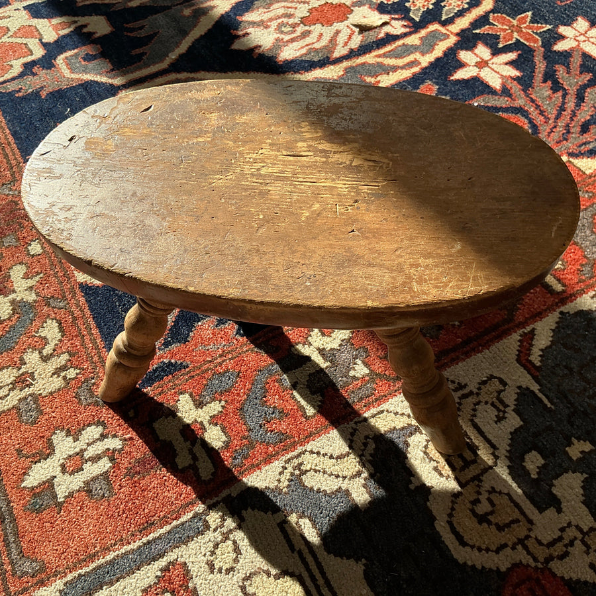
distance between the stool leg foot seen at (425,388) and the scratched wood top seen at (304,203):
7.3 inches
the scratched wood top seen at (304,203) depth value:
22.0 inches
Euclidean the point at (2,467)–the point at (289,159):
14.0 inches
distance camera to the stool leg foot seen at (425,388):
25.6 inches
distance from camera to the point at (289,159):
23.4 inches
